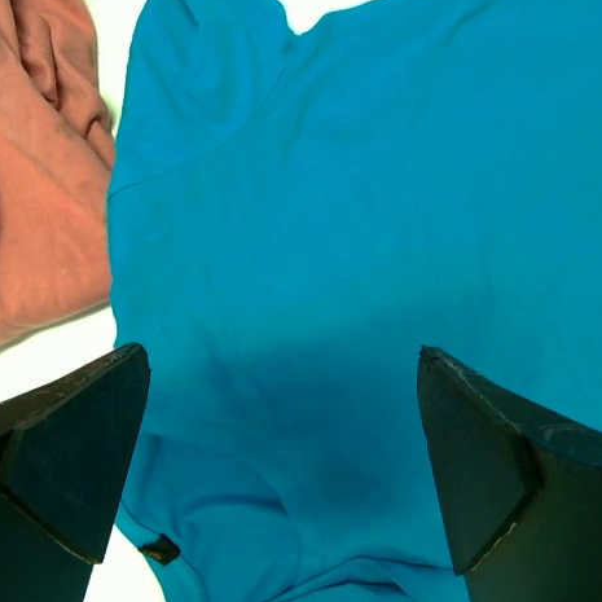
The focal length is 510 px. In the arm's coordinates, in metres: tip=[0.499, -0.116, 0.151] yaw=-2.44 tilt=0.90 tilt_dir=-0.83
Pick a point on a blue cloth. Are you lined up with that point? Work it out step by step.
Blue cloth: at (473, 171)
Going straight down, the gripper lands at: (302, 334)
Error right in the picture ≈ 0.093 m
Error up in the picture ≈ 0.088 m
Picture right, in the arm's axes = (cos(yaw), sin(yaw)) = (cos(-2.44), sin(-2.44)) = (-0.764, -0.645)
Picture up, in the arm's axes = (-sin(yaw), cos(yaw)) = (0.645, -0.764)
Move = error right * picture right + error up * picture up = 0.093 * (-0.764, -0.645) + 0.088 * (0.645, -0.764) = (-0.014, -0.127) m
Goal = tip + move = (0.499, -0.116) + (-0.014, -0.127) = (0.485, -0.243) m
Distance to move = sqrt((-0.014)^2 + (-0.127)^2) = 0.128 m
Lined up (within 0.02 m)? 0.128 >= 0.02, so no
